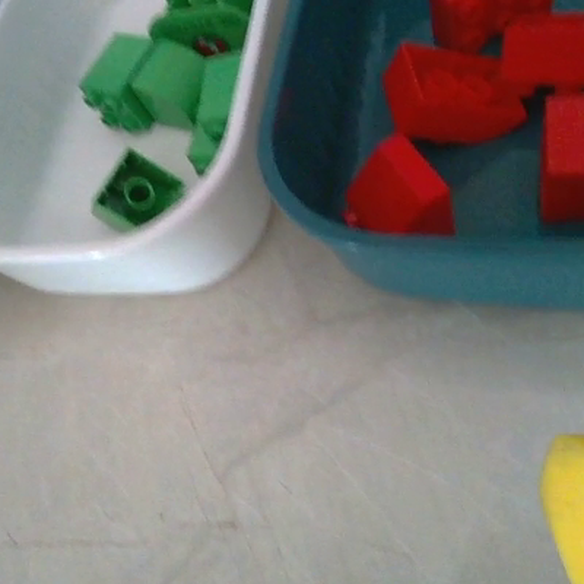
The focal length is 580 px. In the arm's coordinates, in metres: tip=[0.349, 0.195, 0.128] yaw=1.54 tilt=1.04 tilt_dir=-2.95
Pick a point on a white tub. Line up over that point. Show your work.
White tub: pixel (78, 267)
Going straight down, the gripper lands at: (378, 533)
Error right in the picture ≈ -0.092 m
Error up in the picture ≈ 0.089 m
Picture right, in the arm's axes = (cos(yaw), sin(yaw)) = (cos(1.54), sin(1.54)) = (0.031, 1.000)
Picture up, in the arm's axes = (-sin(yaw), cos(yaw)) = (-1.000, 0.031)
Move = error right × picture right + error up × picture up = -0.092 × (0.031, 1.000) + 0.089 × (-1.000, 0.031) = (-0.092, -0.089) m
Target = tip + move = (0.349, 0.195) + (-0.092, -0.089) = (0.257, 0.106) m
Distance to move = √((-0.092)² + (-0.089)²) = 0.128 m
Lined up before moving (within 0.02 m)? 0.128 ≥ 0.02, so no
